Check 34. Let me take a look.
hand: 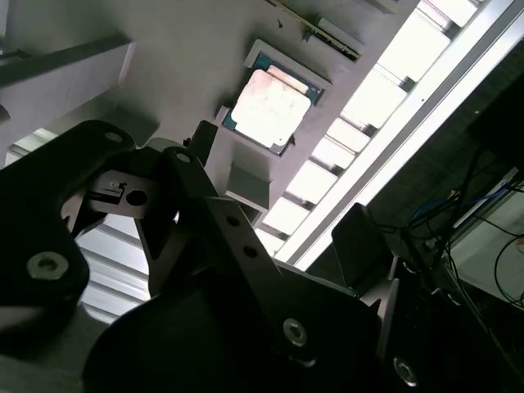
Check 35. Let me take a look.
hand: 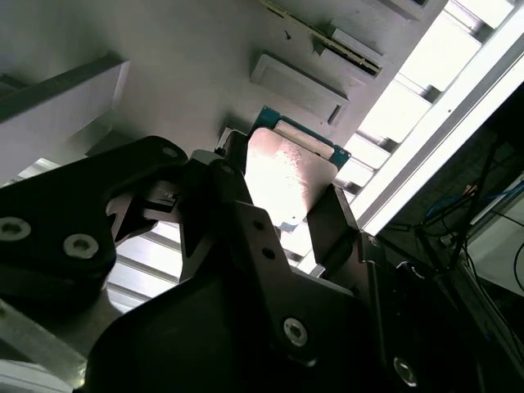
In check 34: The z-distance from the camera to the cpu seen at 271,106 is 21.3 cm.
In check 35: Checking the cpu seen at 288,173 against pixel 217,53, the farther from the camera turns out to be pixel 217,53.
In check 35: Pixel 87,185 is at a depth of 8.2 cm.
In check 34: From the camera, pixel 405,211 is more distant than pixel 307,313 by 121.5 cm.
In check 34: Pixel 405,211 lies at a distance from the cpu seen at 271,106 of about 122.1 cm.
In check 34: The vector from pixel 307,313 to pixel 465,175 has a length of 134.6 cm.
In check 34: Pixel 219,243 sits 8.2 cm from the camera.
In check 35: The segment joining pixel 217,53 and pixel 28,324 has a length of 16.5 cm.
